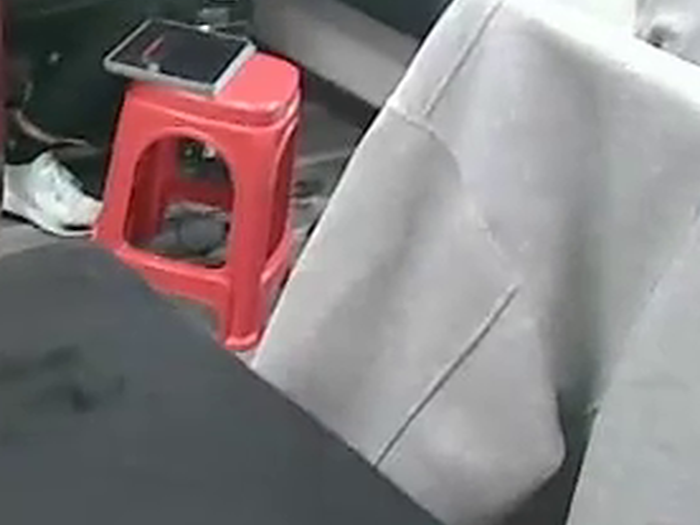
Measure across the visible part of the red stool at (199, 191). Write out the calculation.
Real size ≈ 31.8 cm
Edge pixels: (110, 172), (291, 211)
Apparent size = √((291 - 110)² + (211 - 172)²) = 185 px
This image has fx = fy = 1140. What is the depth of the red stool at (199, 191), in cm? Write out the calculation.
Distance = focal length × real size / apparent size = 1140 × 31.8 / 185 = 196.0 cm
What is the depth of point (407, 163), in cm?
73.9
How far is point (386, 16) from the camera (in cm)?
266.9
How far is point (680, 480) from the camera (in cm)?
66.4
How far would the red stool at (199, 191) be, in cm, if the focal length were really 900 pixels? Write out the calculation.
Distance = focal length × real size / apparent size = 900 × 31.8 / 185 = 154.7 cm
